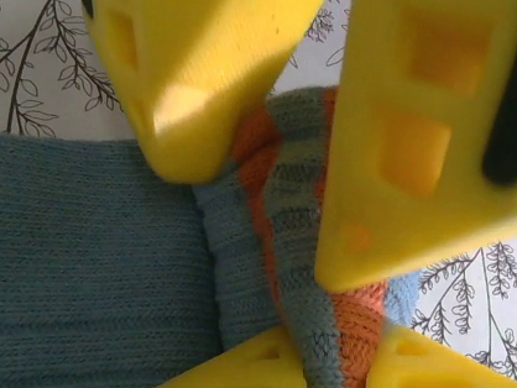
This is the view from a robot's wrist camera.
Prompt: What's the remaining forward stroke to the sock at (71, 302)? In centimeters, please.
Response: 0.5 cm

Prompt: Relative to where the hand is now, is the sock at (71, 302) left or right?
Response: left

